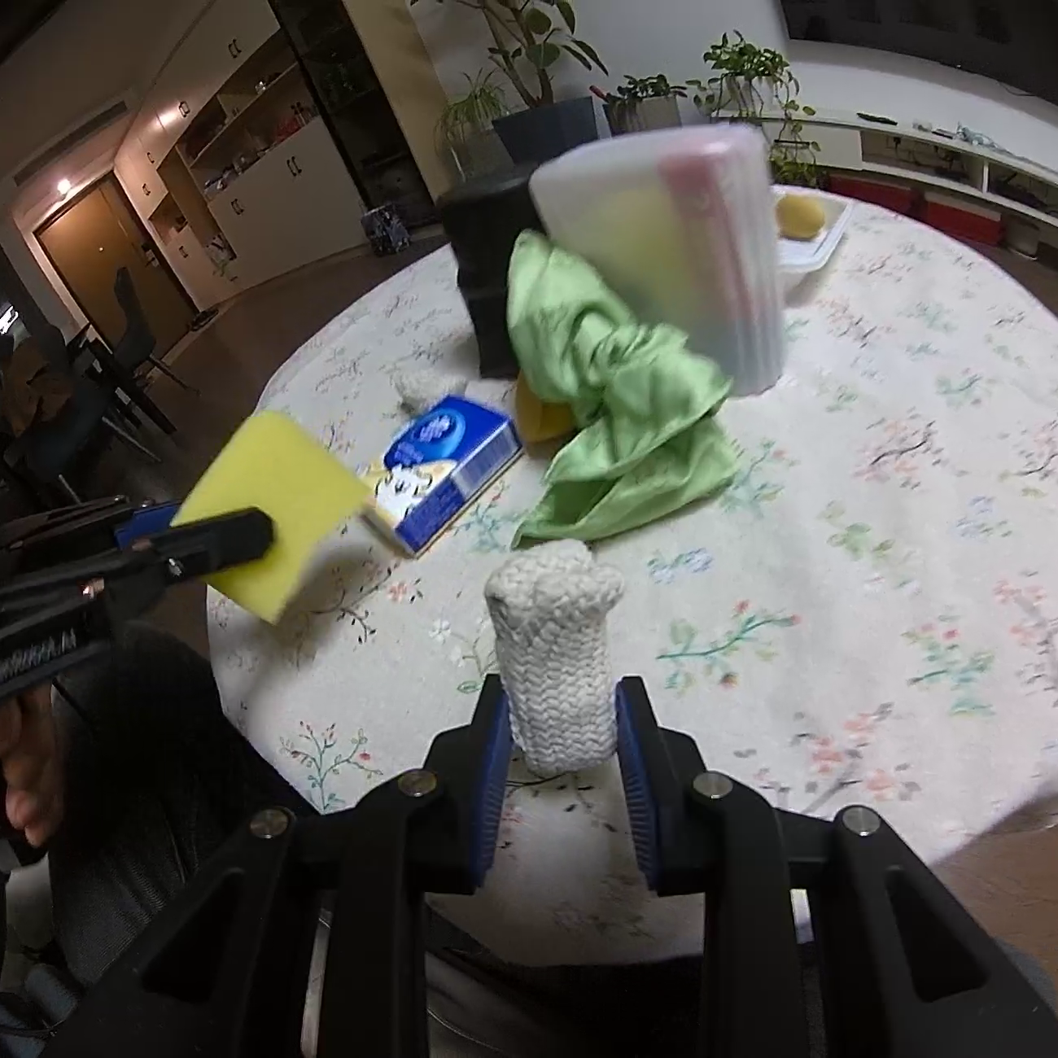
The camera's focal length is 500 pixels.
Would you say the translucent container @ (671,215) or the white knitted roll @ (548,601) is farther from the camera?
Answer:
The translucent container is the farther one.
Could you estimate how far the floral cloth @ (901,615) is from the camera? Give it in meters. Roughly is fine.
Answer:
Its depth is about 0.14 m.
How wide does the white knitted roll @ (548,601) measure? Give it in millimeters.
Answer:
Around 24 mm, I'd say.
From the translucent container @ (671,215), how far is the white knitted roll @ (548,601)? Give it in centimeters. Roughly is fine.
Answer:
My estimate is 17 cm.
